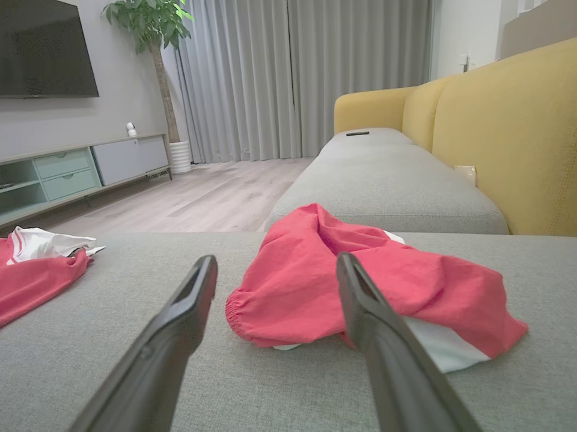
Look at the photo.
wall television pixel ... (2, 48)
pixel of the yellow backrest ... (549, 120)
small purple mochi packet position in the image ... Not in view.
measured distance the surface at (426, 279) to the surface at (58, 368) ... 1.1 ft.
